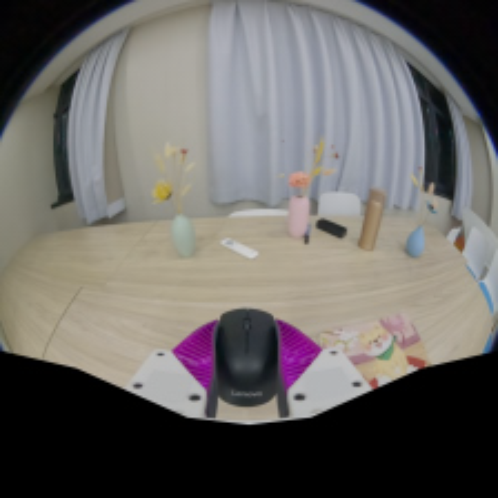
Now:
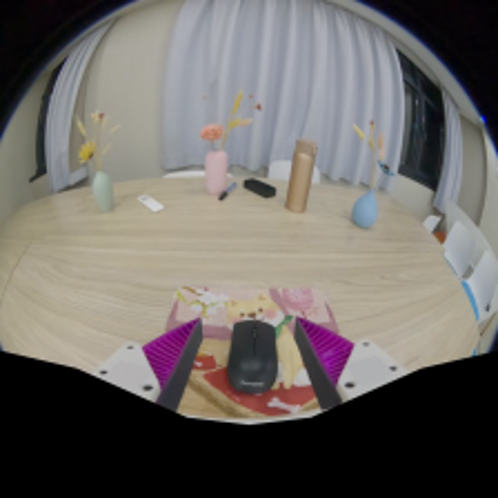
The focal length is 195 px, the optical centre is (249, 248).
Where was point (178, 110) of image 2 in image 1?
[228, 143]
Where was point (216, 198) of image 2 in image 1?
[302, 242]
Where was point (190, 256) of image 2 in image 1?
[313, 303]
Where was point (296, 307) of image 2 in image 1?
[397, 329]
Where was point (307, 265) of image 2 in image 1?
[393, 297]
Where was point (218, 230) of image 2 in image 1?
[321, 275]
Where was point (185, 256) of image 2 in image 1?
[309, 303]
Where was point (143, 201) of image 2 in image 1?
[229, 246]
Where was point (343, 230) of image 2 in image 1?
[403, 261]
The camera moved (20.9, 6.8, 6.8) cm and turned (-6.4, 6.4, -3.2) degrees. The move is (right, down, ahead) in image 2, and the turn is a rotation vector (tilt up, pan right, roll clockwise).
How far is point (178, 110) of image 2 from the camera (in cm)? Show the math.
In image 1: (228, 143)
Lens distortion: too large to triangulate
Estimated depth ≈ 83.8 cm
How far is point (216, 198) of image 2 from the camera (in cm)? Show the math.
In image 1: (302, 242)
Lens distortion: small
With the camera's turn undone = (302, 242) rotated by (6.4, -6.4, 3.2) degrees = (280, 223)
Shift in x = 280 − 216 = 64 px
Pixels from centre = 280 − 249 = 31 px
Depth = (focal length × move right − pixels from centre × move ahead) / shift = (195 × 20.9 − 31 × 6.8) / 64 = (4075.5 − 210.8) / 64 = 3864.7 / 64 = 60.4 cm
